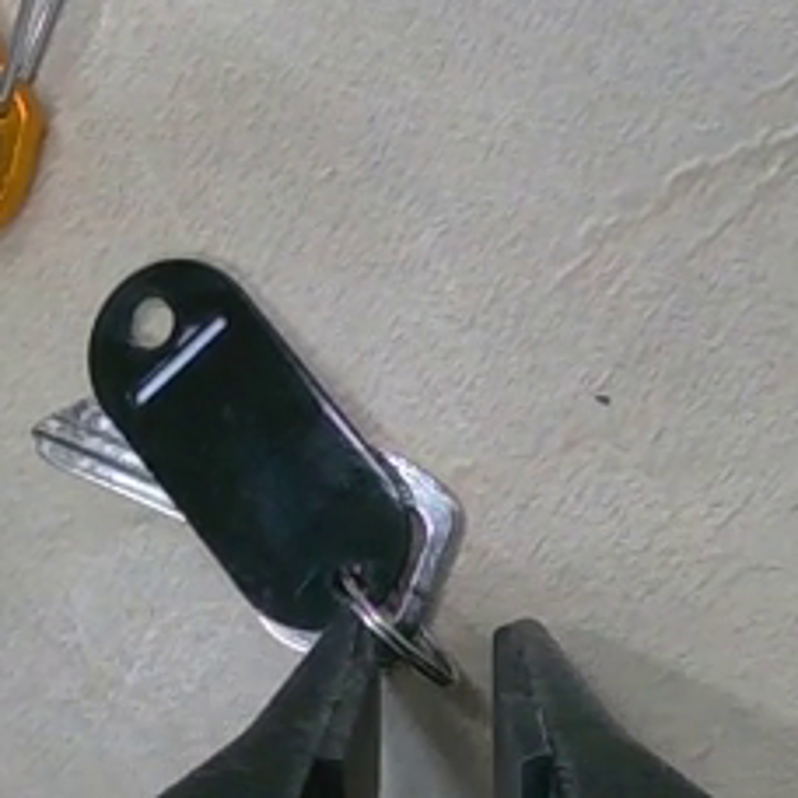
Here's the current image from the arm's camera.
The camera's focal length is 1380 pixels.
(1) What gripper opening do I need for the black-tagged key near [274, 481] in cm? No need to be exact. Just the number.
Solution: 2
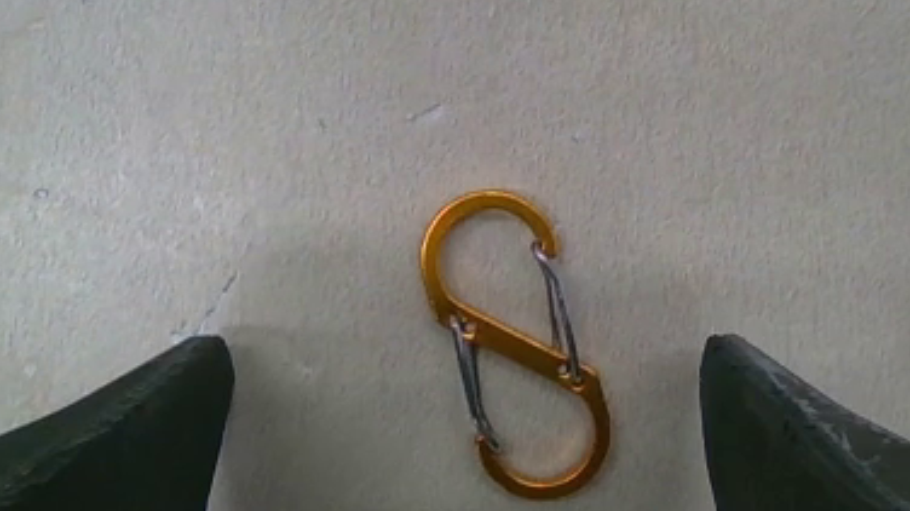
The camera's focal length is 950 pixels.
(2) What gripper opening do I need for the orange S-shaped metal clip near [473, 330] in cm? No need to be exact. Just the number.
Solution: 2
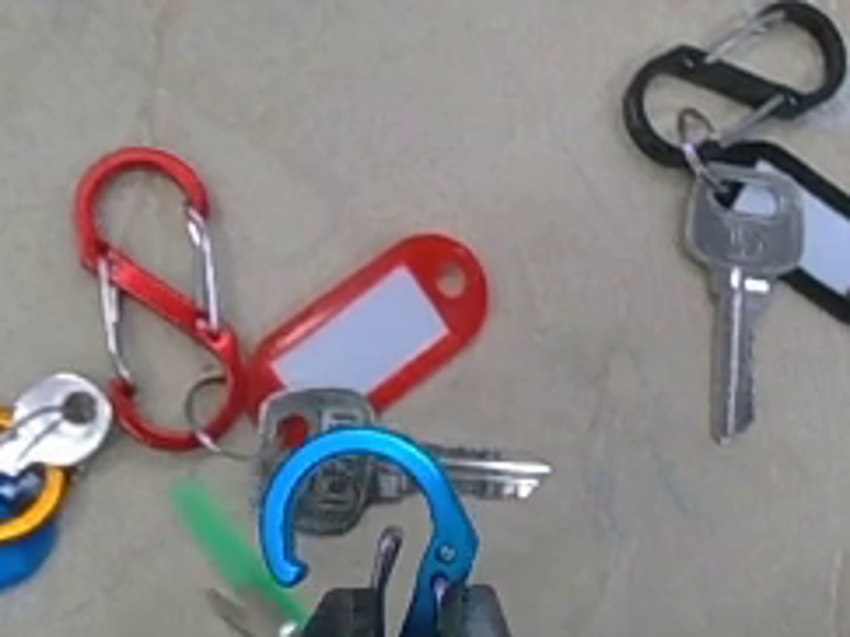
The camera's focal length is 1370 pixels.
(3) What gripper opening do I need for the red tag near [407, 309] in cm? No need to be exact. Just the number.
Solution: 2
